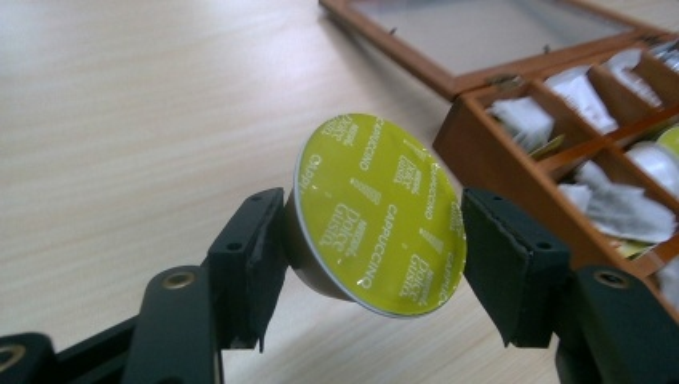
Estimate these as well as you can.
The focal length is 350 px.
The distance between the lens and point (410, 308) is 8 cm.
The camera is separated from point (204, 53) by 28 cm.
Relative to the camera, point (213, 92) sits at a depth of 26 cm.
The camera sees point (111, 136) at a depth of 22 cm.
How much farther point (639, 106) is than point (500, 138) from the camera: 4 cm.
Point (28, 109) lies at roughly 23 cm from the camera.
Between point (500, 138) and point (410, 308), the distance is 15 cm.
